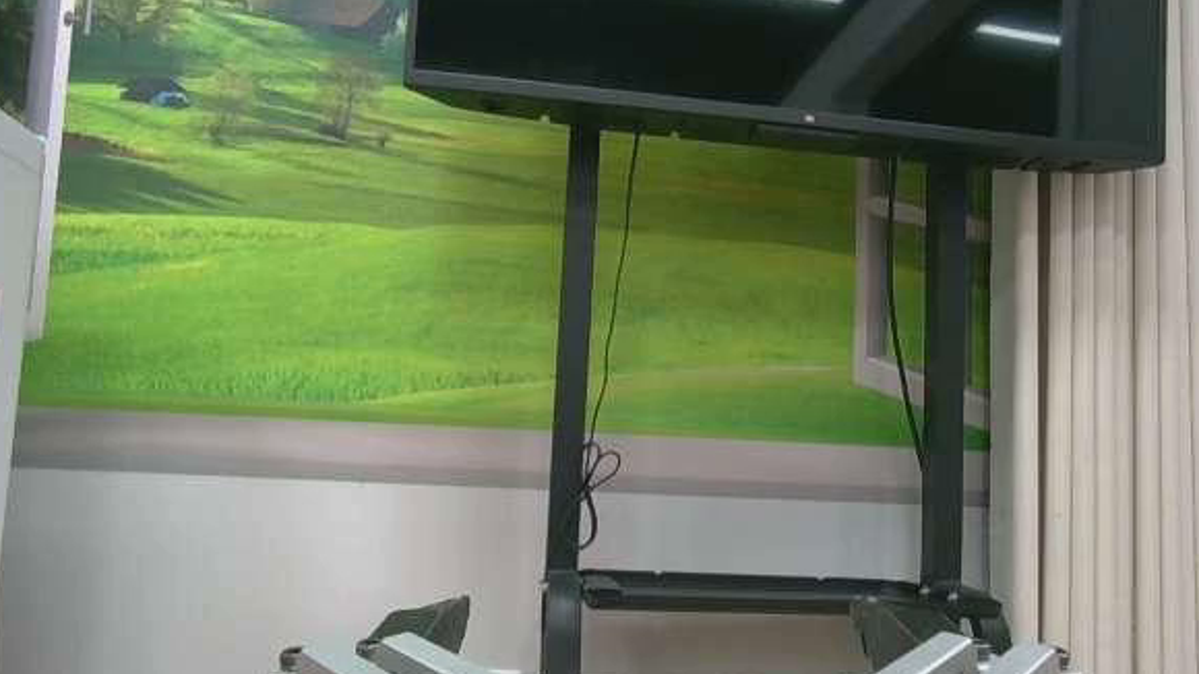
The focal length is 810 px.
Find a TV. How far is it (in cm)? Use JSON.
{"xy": [993, 44], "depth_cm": 100.9}
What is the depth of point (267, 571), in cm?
111.1
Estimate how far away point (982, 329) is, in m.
1.215
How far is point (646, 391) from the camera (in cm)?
117.6
